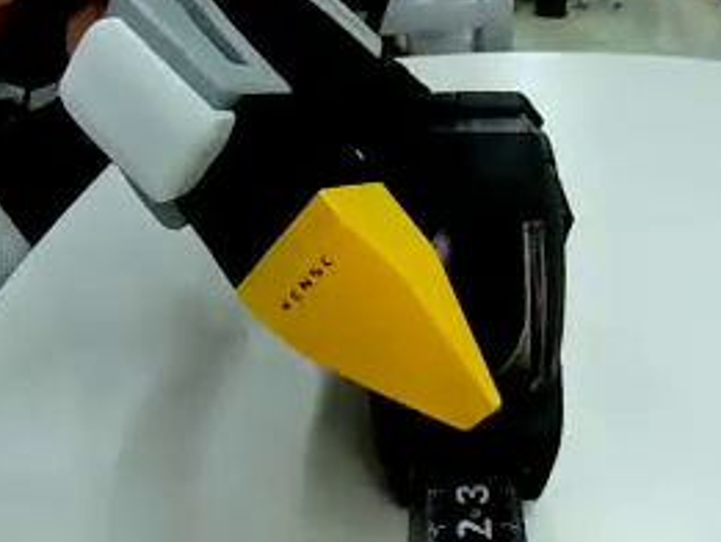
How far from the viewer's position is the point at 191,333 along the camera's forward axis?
0.732 feet

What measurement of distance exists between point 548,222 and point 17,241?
1.009ft

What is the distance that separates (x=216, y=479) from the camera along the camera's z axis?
16.4 centimetres

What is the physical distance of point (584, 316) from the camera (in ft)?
0.643

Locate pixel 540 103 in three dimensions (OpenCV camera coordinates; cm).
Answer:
(12.0, -11.6, 37.5)

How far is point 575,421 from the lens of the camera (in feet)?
0.524

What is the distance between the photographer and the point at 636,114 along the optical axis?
347mm

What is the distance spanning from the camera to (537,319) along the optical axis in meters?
0.111

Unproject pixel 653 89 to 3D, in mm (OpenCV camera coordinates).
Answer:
(214, -139, 383)

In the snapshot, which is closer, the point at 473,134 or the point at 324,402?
the point at 473,134

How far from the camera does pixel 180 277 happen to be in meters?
0.256

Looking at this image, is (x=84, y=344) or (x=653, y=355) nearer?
(x=653, y=355)

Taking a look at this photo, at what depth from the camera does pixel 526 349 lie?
11.4cm

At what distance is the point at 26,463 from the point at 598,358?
0.664 feet

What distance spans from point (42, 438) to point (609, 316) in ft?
0.692

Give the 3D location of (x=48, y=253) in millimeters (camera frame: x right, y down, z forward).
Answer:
(-176, -10, 294)

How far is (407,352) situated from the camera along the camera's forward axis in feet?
0.323

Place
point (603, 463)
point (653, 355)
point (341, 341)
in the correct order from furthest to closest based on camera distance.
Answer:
point (653, 355)
point (603, 463)
point (341, 341)

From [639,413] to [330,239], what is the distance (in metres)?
0.119

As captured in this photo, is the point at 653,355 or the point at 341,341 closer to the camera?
the point at 341,341

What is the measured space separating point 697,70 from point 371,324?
1.537 feet

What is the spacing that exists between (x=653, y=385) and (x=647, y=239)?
0.288 ft

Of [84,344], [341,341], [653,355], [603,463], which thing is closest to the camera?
[341,341]
